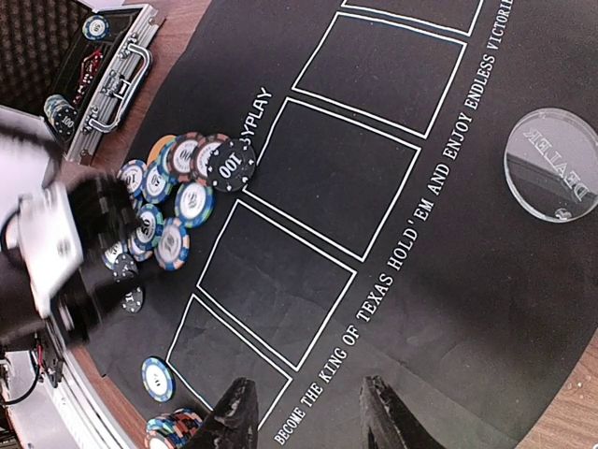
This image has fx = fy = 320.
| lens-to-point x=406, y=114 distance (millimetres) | 169 |
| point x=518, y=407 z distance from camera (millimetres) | 116 |
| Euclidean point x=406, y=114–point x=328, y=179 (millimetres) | 60 |
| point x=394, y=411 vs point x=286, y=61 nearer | point x=394, y=411 |
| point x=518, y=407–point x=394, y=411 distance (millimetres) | 108 |
